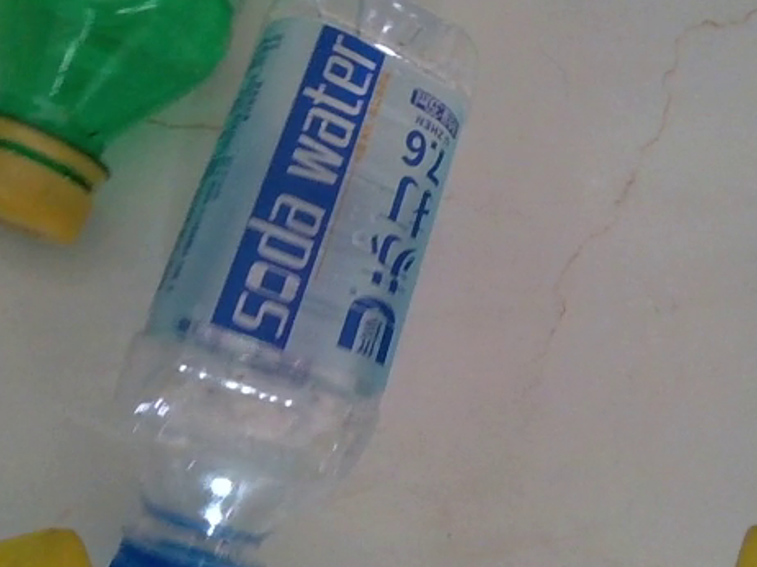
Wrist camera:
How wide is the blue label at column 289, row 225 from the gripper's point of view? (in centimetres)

1.7

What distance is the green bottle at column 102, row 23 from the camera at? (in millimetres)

136

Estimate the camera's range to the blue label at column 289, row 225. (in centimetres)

13.6

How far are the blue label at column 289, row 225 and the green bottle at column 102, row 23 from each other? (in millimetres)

59

